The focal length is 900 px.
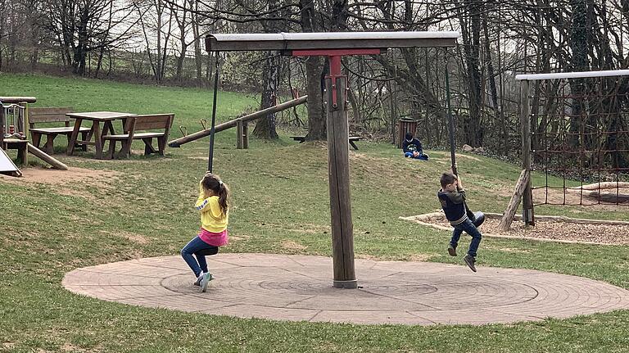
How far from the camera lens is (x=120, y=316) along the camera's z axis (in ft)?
23.0

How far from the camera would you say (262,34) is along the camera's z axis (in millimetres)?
8844

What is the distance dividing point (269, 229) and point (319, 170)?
755cm

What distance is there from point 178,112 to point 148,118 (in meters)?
15.7

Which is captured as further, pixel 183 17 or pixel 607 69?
pixel 183 17

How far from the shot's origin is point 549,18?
1176 inches

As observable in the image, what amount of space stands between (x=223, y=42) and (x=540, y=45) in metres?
23.2

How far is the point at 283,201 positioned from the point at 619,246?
6288mm

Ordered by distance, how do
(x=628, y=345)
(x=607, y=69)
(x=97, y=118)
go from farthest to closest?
(x=607, y=69), (x=97, y=118), (x=628, y=345)

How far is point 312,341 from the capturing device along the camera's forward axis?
253 inches

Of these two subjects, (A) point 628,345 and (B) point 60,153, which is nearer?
(A) point 628,345

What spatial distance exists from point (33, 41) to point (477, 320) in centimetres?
3899

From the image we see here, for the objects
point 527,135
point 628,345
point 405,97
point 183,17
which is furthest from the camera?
point 183,17

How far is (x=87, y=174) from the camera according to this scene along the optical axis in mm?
16672

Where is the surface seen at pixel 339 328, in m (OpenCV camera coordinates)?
(0.19, 1.16, 6.85)

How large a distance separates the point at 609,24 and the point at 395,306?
914 inches

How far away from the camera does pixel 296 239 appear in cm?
1329

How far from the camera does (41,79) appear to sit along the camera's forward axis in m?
40.9

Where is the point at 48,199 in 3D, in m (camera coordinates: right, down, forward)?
(-4.00, 0.34, 13.50)

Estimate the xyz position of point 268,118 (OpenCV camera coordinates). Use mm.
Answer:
(-1570, -1973, 30453)

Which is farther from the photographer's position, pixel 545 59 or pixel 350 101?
pixel 350 101

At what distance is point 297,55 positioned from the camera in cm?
883

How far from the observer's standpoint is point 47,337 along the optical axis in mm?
6227
